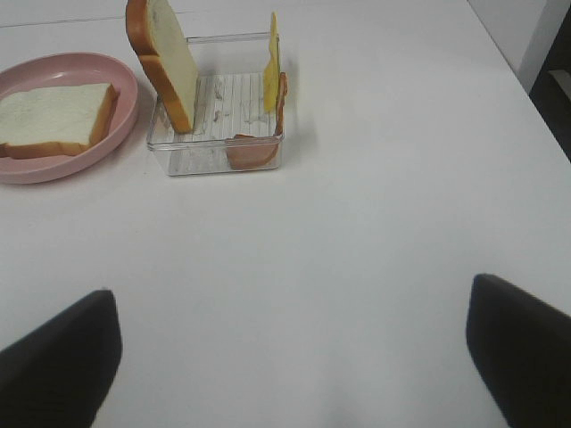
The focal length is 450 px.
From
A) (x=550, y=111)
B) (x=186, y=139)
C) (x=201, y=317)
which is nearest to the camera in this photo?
(x=201, y=317)

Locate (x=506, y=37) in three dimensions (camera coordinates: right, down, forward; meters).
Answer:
(0.269, -0.196, 0.549)

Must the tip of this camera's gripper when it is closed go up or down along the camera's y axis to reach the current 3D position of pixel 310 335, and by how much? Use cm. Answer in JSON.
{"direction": "down", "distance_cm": 7.4}

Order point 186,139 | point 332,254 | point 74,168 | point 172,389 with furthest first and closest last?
point 186,139, point 74,168, point 332,254, point 172,389

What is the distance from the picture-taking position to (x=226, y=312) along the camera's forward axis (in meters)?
0.36

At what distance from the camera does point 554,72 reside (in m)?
1.61

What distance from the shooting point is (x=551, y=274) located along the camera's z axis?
1.195ft

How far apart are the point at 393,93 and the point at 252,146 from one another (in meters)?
0.20

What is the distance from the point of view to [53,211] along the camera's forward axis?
1.435ft

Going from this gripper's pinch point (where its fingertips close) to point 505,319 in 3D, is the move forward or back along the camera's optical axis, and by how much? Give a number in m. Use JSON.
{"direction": "back", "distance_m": 0.019}

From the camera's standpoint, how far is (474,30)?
597 millimetres

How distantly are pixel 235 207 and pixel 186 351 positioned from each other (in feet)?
0.47

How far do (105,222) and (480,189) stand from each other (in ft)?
1.17

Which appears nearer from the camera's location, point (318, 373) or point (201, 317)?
point (318, 373)

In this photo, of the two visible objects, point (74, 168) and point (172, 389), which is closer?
point (172, 389)

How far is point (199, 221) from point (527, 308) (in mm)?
349

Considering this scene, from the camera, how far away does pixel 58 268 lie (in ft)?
1.29

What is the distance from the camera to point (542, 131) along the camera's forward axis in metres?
0.47

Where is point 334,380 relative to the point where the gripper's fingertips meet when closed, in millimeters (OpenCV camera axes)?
(35, 99, 199)

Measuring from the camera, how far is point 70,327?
96 millimetres

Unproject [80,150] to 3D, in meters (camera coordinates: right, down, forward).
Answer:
(-0.214, -0.050, 0.470)

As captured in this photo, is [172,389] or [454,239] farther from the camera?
[454,239]

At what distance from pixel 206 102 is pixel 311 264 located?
0.838ft

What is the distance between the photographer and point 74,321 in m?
0.10

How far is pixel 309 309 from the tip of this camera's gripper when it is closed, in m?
0.24

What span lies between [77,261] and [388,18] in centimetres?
50.5

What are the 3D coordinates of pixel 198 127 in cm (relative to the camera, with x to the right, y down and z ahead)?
(-9.8, -8.0, 50.7)
